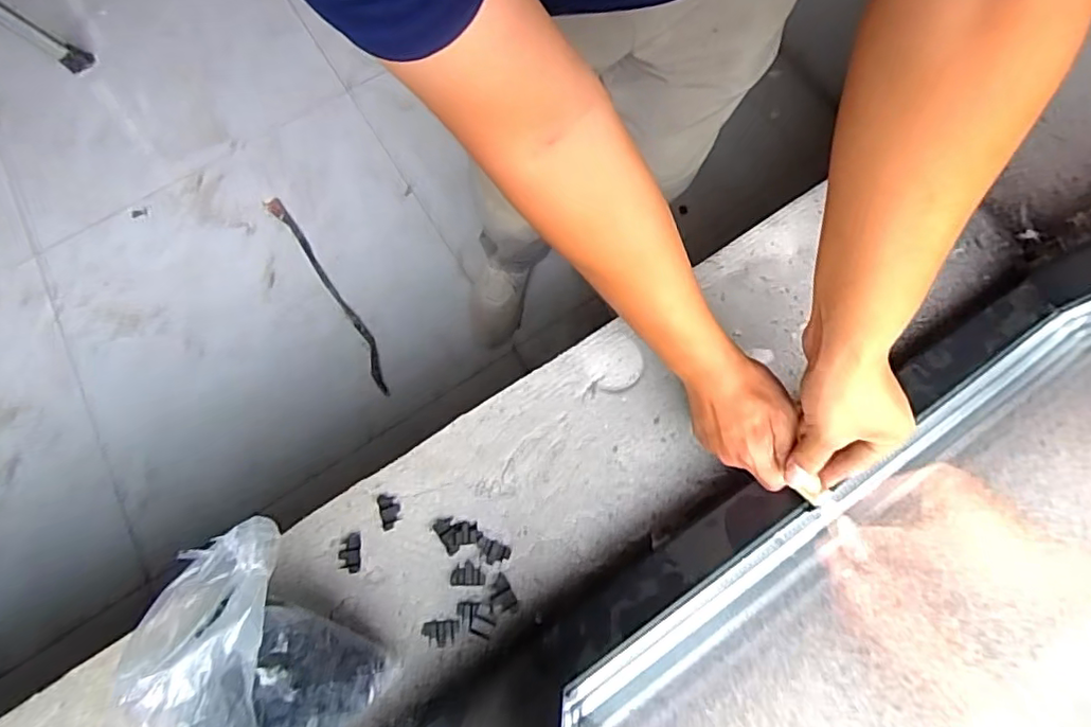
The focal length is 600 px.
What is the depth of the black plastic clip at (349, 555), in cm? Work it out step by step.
Edge pixels: (351, 532), (351, 574)
True span ≈ 4.0 cm
Span in the image = 574 − 532 = 42 px
Depth = focal length × true span ÷ span in the image = 600 × 4.0 ÷ 42 = 57.1 cm
